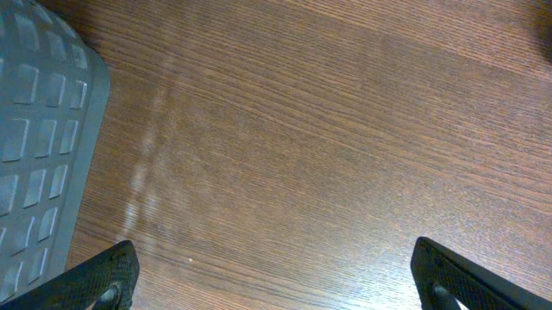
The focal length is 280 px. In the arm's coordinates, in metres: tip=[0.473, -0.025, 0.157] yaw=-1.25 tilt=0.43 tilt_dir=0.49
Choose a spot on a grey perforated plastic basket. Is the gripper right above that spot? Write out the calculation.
Grey perforated plastic basket: pixel (54, 76)
Where the gripper would land: (288, 185)
Error right in the picture ≈ -0.153 m
Error up in the picture ≈ 0.081 m
Picture right, in the arm's axes = (cos(yaw), sin(yaw)) = (cos(-1.25), sin(-1.25)) = (0.315, -0.949)
Picture up, in the arm's axes = (-sin(yaw), cos(yaw)) = (0.949, 0.315)
Move = error right × picture right + error up × picture up = -0.153 × (0.315, -0.949) + 0.081 × (0.949, 0.315) = (0.029, 0.171) m
Goal = tip + move = (0.473, -0.025) + (0.029, 0.171) = (0.502, 0.146) m
Distance to move = √(0.029² + 0.171²) = 0.173 m
Lined up (within 0.02 m)? 0.173 ≥ 0.02, so no
